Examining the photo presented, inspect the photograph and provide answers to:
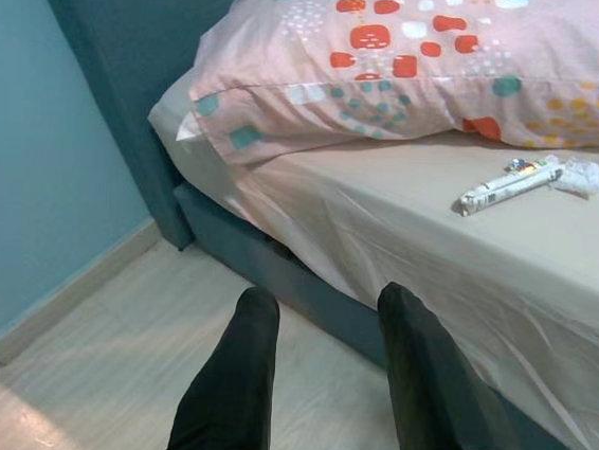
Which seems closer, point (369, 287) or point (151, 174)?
point (369, 287)

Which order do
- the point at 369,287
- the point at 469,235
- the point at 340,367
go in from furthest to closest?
the point at 340,367
the point at 369,287
the point at 469,235

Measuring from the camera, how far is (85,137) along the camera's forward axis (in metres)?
0.82

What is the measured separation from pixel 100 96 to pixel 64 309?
1.512 ft

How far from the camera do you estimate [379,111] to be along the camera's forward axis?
514mm

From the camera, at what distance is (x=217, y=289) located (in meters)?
0.94

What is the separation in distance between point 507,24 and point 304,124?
0.25 meters

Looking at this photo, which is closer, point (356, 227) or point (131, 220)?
point (356, 227)

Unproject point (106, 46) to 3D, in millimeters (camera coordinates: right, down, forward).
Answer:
(-309, -286, 688)

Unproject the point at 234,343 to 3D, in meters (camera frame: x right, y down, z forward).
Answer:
(-0.012, 0.021, 0.078)

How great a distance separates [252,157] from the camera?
0.60 m

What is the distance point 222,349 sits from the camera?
7.7 centimetres

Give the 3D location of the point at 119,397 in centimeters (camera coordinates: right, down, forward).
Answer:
(-34.0, 32.5, 79.9)

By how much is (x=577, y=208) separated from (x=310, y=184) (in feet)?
1.00

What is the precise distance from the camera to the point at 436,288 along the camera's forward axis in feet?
1.70

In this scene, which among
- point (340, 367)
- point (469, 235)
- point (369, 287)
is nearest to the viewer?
point (469, 235)

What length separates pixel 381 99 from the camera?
1.654 ft

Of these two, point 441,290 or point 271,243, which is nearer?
point 441,290

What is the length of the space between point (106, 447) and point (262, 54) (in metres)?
0.70

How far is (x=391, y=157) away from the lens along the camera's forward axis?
1.814 feet

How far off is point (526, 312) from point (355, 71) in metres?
0.33

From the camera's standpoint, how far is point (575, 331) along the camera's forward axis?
426 millimetres

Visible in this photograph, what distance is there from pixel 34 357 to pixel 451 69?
3.037 ft
